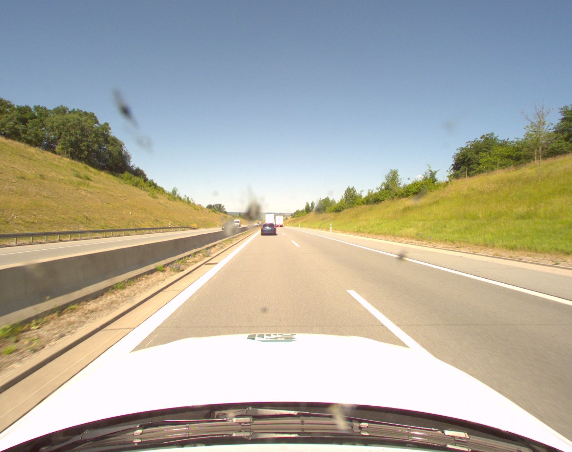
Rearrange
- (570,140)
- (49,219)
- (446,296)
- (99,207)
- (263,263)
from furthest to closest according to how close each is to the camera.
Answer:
(99,207) → (570,140) → (49,219) → (263,263) → (446,296)

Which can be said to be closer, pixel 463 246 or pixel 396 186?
pixel 463 246

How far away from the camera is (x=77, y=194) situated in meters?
42.6

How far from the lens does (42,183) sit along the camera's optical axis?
1489 inches

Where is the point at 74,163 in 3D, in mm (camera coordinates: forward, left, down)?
(71547, 53197, -15417)

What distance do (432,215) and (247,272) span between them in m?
23.0

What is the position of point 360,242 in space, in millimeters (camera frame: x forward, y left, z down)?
(21583, -5242, 1147)

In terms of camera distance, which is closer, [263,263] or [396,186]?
[263,263]

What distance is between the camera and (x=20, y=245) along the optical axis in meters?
18.6

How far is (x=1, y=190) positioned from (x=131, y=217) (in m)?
19.1

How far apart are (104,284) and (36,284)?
1677 mm

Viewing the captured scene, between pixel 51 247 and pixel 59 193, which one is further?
pixel 59 193

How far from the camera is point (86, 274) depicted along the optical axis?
18.6 ft

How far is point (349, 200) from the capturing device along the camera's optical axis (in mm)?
73408

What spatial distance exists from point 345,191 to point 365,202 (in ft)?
54.1

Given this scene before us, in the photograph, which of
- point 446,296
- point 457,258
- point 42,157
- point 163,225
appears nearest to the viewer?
point 446,296

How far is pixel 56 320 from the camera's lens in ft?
14.3

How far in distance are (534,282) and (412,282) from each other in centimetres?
282

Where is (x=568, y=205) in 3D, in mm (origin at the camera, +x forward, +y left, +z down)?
(15229, -13487, -969)

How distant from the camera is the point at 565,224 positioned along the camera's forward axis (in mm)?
13960

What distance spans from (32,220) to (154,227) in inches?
914

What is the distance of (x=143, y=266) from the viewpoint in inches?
317

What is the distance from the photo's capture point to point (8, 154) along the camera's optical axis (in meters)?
44.7
